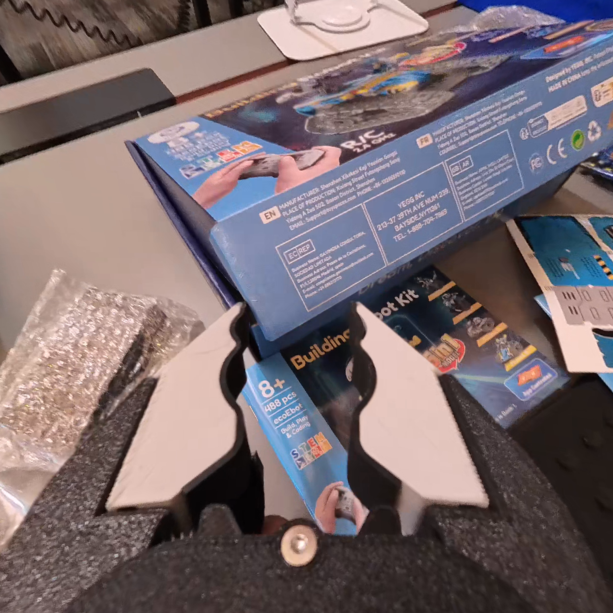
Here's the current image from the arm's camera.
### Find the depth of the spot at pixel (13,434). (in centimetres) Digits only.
18.3

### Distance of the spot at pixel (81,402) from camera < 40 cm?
Yes

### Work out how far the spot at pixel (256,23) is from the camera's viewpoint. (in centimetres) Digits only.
54.9

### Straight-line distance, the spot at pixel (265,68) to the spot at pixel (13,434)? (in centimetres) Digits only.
50.4

